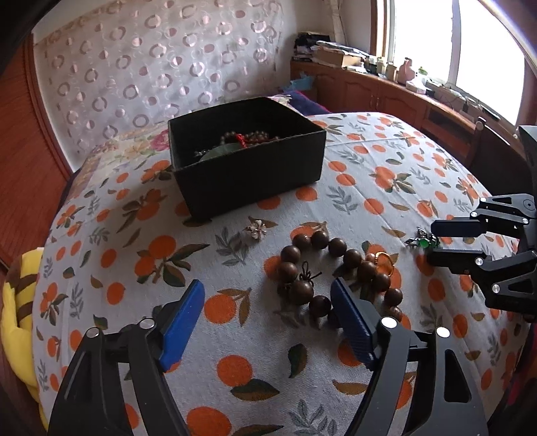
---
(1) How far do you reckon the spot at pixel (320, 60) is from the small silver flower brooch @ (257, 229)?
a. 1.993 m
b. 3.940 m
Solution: a.
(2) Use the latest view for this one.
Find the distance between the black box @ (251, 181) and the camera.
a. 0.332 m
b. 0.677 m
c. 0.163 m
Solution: c.
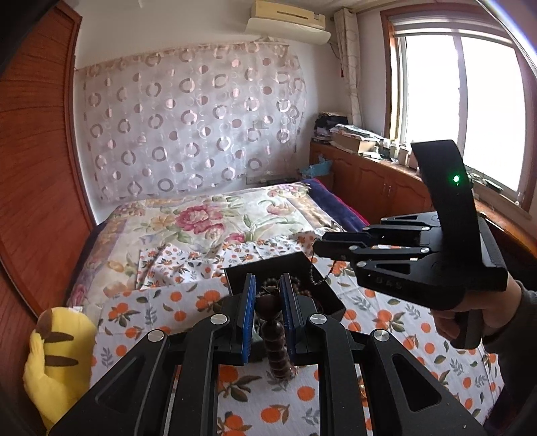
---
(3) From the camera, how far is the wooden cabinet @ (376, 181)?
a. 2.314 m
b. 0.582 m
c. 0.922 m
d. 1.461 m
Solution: d.
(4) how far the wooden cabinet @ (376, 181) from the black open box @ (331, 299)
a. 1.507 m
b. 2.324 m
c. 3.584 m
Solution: a.
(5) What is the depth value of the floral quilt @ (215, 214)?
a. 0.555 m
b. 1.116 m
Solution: b.
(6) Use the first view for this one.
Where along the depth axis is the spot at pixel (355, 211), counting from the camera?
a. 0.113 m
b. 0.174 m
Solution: b.
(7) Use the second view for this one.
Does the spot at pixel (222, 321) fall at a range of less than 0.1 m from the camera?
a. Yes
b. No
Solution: a.
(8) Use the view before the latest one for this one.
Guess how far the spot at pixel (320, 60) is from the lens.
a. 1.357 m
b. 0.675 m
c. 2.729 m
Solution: a.
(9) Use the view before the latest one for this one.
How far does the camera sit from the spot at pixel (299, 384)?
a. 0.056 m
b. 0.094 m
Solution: b.
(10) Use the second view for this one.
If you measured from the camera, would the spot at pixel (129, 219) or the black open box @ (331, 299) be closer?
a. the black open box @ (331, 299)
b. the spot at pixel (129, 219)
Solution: a.
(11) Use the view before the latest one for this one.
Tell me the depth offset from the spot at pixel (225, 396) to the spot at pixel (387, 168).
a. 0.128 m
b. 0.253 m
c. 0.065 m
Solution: a.
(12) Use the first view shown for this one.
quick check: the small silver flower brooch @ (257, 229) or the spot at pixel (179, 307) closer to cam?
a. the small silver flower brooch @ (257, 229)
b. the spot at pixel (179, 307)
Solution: b.
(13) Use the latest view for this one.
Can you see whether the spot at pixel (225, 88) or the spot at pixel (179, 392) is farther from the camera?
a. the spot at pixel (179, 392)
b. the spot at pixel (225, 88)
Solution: b.
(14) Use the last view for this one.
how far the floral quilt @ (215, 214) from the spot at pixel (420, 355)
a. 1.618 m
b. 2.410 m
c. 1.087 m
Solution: c.
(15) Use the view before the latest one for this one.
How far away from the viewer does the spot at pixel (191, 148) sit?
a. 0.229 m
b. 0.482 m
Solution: a.
